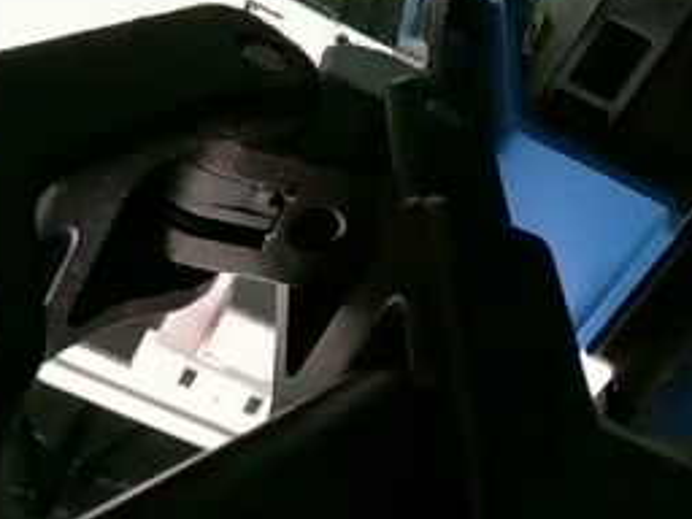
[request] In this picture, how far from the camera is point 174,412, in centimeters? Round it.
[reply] 64 centimeters
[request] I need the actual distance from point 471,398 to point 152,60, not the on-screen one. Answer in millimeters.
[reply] 45 millimeters
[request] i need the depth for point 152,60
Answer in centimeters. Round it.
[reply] 10 centimeters
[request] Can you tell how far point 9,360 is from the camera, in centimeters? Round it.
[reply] 7 centimeters
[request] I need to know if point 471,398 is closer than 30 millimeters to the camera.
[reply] Nope
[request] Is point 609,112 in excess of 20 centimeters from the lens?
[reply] Nope
